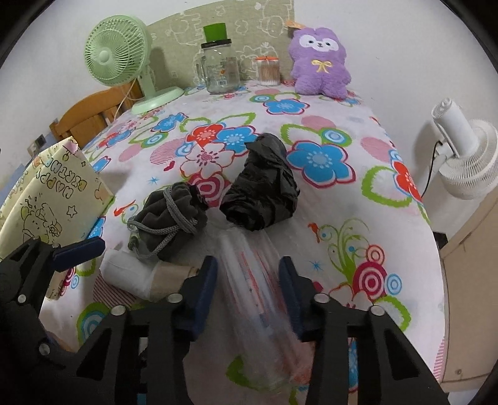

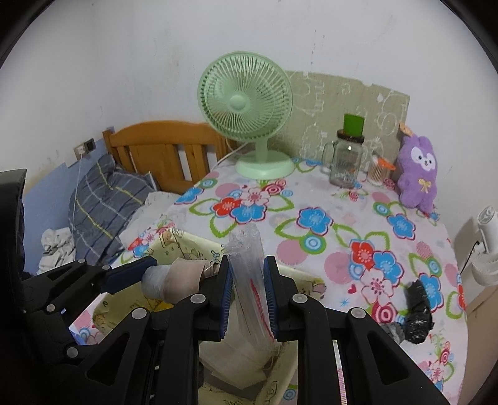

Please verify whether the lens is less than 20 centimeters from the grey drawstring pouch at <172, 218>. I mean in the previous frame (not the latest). yes
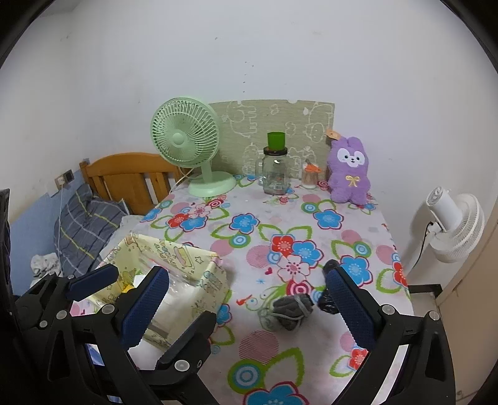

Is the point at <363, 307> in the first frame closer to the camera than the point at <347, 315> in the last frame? no
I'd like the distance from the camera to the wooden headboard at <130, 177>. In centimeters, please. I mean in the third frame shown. roughly 88.1 centimeters
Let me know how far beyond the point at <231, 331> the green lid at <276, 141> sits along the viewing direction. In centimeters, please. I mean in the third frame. roughly 24.8 centimeters
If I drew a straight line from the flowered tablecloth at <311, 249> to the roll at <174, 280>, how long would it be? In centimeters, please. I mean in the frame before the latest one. roughly 26.6 centimeters
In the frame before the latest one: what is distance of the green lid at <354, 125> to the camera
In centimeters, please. roughly 36.2 centimeters
